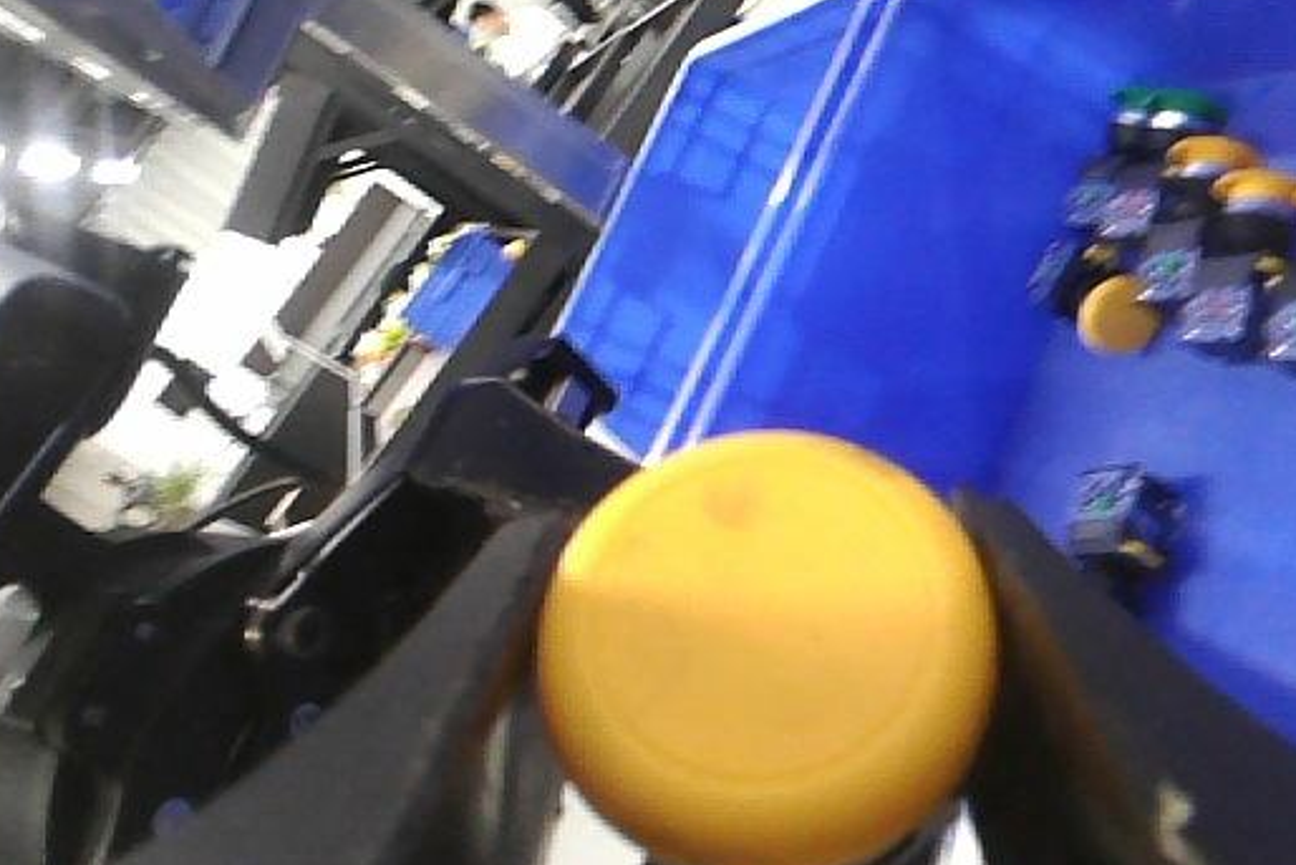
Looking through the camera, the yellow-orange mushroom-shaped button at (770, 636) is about 0.093 m away.
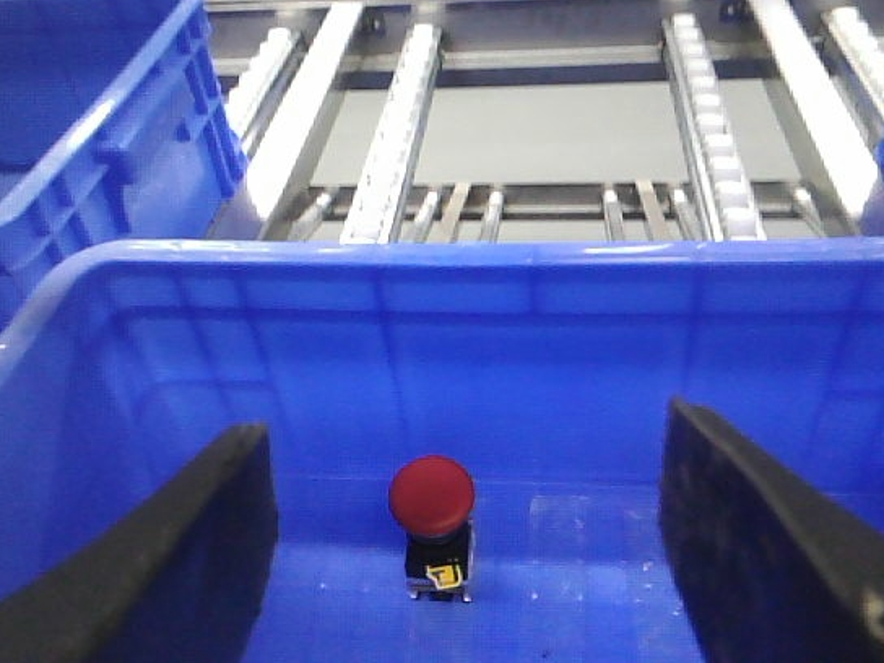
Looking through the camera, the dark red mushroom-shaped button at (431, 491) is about 0.357 m away.
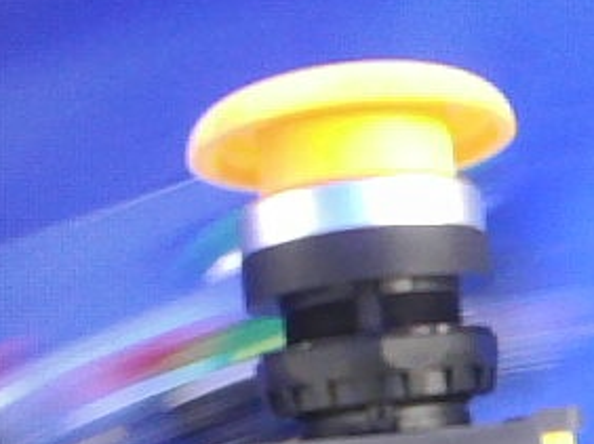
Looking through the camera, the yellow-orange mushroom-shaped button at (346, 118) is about 0.108 m away.
